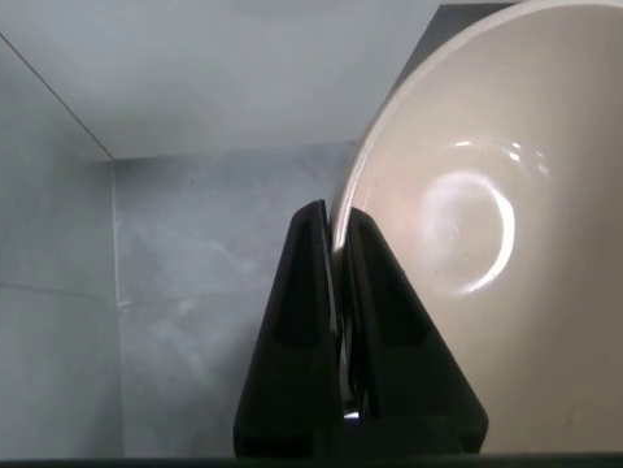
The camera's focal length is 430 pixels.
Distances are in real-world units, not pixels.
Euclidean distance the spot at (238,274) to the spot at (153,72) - 385 mm
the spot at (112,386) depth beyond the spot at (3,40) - 270 mm
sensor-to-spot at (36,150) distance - 464 mm
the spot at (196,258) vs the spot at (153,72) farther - the spot at (196,258)
